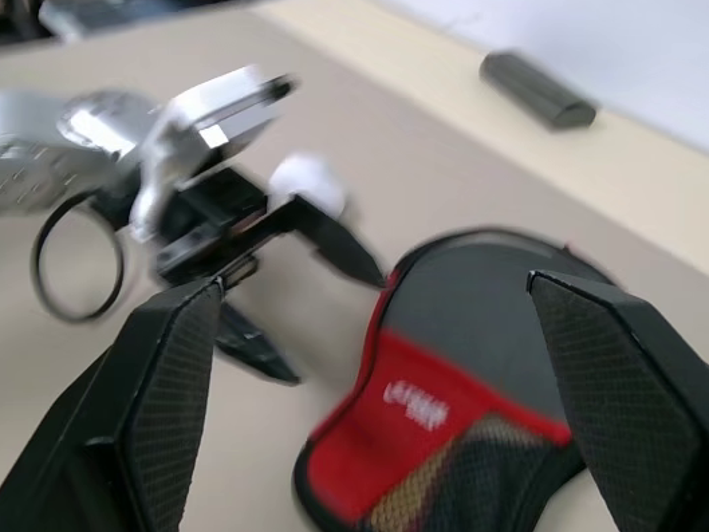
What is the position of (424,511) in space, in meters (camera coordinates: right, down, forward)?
(0.038, 0.134, 0.296)

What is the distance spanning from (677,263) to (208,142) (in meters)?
0.451

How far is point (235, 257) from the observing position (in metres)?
0.286

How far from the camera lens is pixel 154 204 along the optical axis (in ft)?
0.881

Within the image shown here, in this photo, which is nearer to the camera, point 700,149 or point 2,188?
point 2,188

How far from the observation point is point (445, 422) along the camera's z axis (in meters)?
0.335

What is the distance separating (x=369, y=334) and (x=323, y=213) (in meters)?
0.113

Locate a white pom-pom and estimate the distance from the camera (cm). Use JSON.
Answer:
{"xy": [306, 181], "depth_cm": 45.0}

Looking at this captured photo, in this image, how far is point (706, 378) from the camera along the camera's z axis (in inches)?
2.73

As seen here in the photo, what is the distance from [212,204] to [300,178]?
0.195 meters

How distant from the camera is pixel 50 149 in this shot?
276 mm

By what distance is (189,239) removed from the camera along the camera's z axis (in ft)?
0.881

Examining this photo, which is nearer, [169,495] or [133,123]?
[169,495]

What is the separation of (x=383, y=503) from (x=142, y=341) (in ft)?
0.845

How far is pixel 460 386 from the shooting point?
0.354 metres

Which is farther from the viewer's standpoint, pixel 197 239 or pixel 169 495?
pixel 197 239

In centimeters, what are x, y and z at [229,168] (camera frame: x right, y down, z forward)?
(-6.6, -5.2, 27.6)

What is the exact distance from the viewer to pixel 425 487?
1.000 feet
